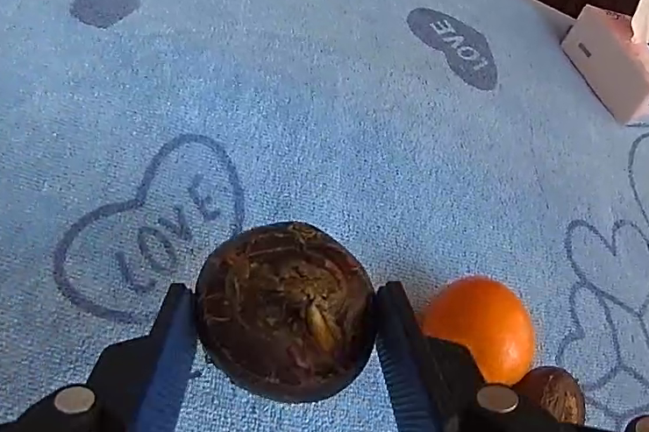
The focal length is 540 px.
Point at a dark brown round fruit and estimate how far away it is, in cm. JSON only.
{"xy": [285, 313], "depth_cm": 10.5}
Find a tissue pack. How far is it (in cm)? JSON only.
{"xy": [643, 67], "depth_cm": 31.9}
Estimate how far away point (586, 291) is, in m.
0.217
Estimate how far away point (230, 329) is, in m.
0.107
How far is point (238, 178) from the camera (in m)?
0.202
